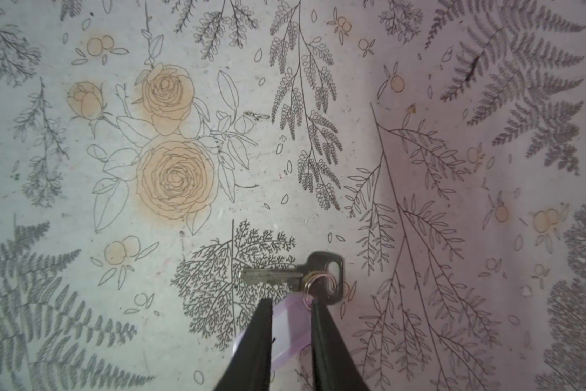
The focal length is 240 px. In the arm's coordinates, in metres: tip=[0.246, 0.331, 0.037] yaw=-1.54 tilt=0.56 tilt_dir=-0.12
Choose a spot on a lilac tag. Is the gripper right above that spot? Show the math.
Lilac tag: at (291, 316)
Spot straight below the gripper: (284, 290)
Gap right in the picture ≈ 0.005 m
Gap up in the picture ≈ -0.012 m
Picture right, in the arm's axes = (cos(yaw), sin(yaw)) = (cos(-1.54), sin(-1.54)) = (0.031, -1.000)
Picture up, in the arm's axes = (-sin(yaw), cos(yaw)) = (1.000, 0.031)
Move = gap right × picture right + gap up × picture up = 0.005 × (0.031, -1.000) + (-0.012) × (1.000, 0.031) = (-0.012, -0.005) m
New position = tip + move = (0.246, 0.331) + (-0.012, -0.005) = (0.234, 0.326) m
Length of the move = √((-0.012)² + (-0.005)²) = 0.013 m
Lined up (within 0.02 m)? 0.013 < 0.02, so yes
